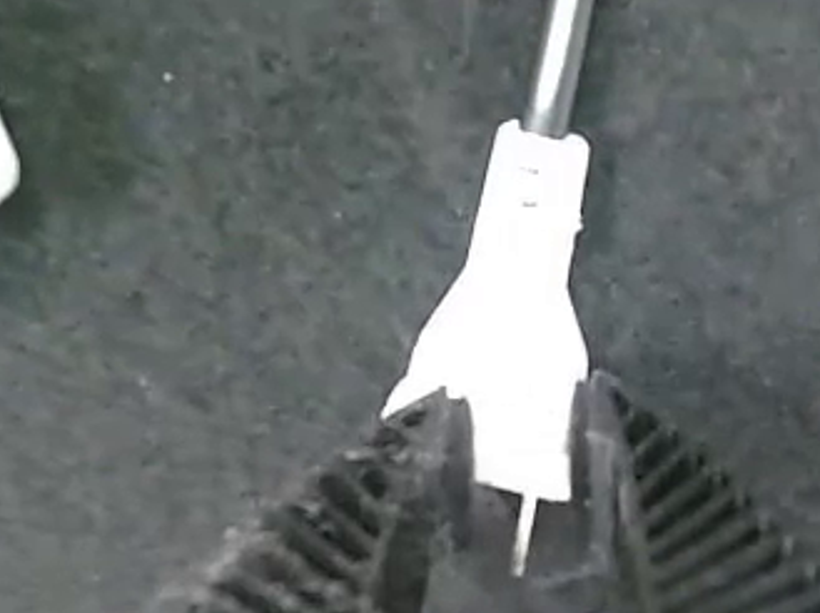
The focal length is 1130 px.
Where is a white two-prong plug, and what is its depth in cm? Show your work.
Position in the image: (497, 347)
Endpoints: (421, 335), (587, 356)
Size in the image = √((587 − 421)² + (356 − 335)²) = 167 px
Real size ≈ 1.9 cm
Depth = focal length × real size / size in the image = 1130 × 1.9 / 167 = 12.9 cm
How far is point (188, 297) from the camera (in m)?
0.124
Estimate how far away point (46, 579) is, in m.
0.138
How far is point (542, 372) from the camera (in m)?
0.120
